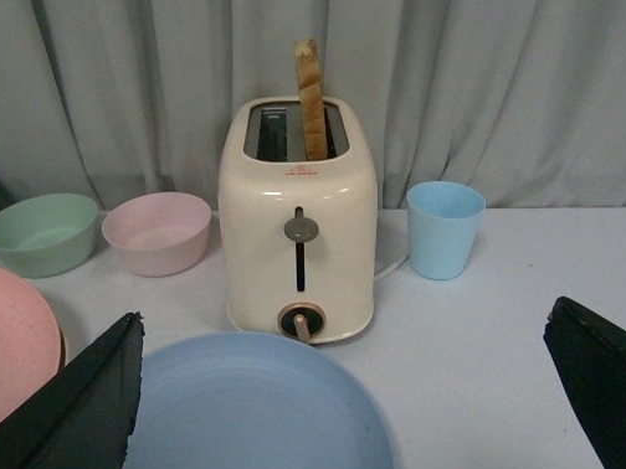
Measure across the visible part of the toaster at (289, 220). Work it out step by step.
Real size: about 12.1 cm
Opposite edges: (220, 220), (375, 220)
Size in the image = 375 - 220 = 155 px
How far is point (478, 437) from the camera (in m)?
0.359
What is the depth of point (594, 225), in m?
0.591
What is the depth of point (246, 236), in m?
0.377
